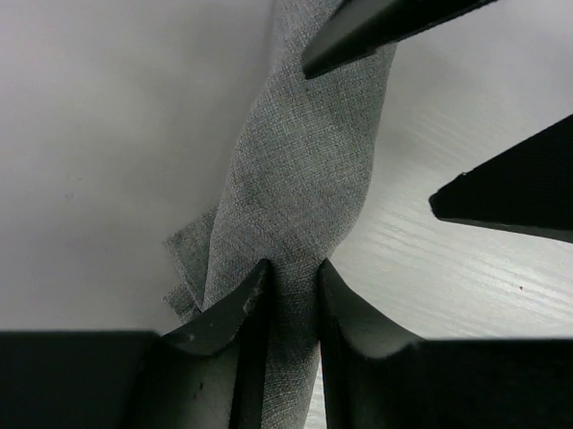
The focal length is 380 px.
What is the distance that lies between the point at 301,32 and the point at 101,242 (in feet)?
0.37

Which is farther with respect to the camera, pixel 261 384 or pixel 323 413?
pixel 323 413

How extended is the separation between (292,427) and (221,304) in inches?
2.78

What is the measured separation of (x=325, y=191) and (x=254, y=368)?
0.212ft

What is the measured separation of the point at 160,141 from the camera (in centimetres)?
15.6

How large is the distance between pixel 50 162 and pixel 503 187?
6.50 inches

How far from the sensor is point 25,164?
0.473 feet

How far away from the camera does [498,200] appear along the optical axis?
122 millimetres

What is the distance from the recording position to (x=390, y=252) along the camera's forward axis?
7.18 inches

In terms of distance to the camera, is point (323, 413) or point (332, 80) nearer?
point (332, 80)

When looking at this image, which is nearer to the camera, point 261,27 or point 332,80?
point 332,80

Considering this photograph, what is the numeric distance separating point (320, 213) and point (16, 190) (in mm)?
115

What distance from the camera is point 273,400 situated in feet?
0.44

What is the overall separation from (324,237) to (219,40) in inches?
3.81

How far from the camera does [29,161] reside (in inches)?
5.69

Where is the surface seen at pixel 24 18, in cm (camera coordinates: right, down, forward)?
(-9.9, -7.4, 14.5)

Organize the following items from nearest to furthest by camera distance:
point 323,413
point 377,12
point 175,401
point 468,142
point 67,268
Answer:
point 175,401
point 377,12
point 67,268
point 323,413
point 468,142

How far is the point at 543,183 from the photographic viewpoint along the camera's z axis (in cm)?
11.4

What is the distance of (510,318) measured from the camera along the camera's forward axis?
20.1cm

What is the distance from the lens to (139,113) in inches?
6.08

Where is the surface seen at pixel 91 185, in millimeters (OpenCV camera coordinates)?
(-77, -12, 150)

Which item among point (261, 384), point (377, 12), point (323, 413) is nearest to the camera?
point (377, 12)

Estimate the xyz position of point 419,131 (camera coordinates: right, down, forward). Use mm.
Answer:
(66, -42, 187)
